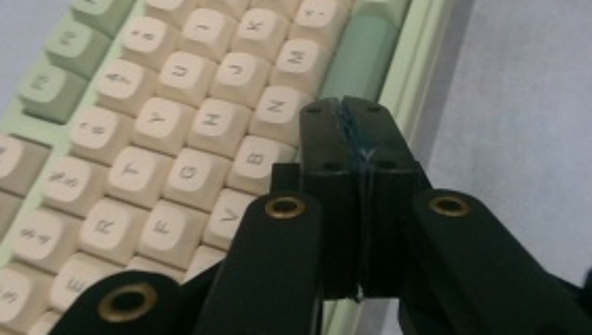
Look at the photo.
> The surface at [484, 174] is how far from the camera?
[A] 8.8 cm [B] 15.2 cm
B
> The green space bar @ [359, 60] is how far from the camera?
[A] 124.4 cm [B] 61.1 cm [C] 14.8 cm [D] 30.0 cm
C
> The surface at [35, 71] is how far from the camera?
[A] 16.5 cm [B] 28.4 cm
A
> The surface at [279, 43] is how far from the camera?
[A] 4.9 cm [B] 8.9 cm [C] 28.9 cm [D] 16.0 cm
D
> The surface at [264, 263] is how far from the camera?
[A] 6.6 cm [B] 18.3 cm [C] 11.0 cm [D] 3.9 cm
A
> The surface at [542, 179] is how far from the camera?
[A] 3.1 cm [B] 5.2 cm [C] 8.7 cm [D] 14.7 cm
D
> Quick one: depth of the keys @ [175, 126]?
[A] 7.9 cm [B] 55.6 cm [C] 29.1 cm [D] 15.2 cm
D
